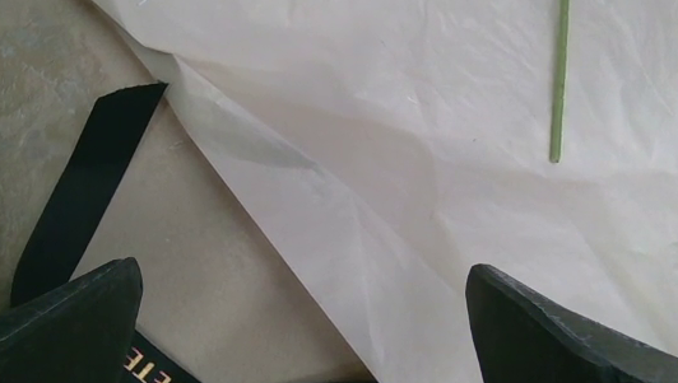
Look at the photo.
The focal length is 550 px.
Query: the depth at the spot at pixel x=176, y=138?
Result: About 27.5 cm from the camera.
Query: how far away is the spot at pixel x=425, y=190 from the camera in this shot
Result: Estimated at 29.5 cm.
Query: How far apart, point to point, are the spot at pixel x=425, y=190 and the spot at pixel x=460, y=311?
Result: The distance is about 6.5 cm.
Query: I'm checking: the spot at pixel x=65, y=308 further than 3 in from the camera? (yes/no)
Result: yes
